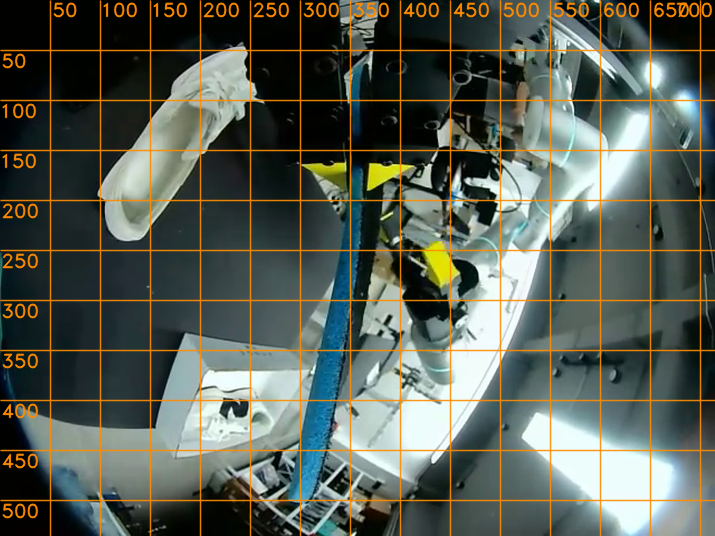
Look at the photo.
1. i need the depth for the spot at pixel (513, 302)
About 1.68 m.
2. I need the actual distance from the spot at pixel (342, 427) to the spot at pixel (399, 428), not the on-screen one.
About 1.18 m.
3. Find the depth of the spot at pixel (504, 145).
About 3.45 m.
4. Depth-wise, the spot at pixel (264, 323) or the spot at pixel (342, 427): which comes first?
The spot at pixel (264, 323).
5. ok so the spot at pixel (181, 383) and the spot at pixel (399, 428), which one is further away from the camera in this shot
The spot at pixel (399, 428).
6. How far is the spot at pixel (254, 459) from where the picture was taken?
About 2.56 m.
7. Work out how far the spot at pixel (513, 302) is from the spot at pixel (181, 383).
About 2.15 m.
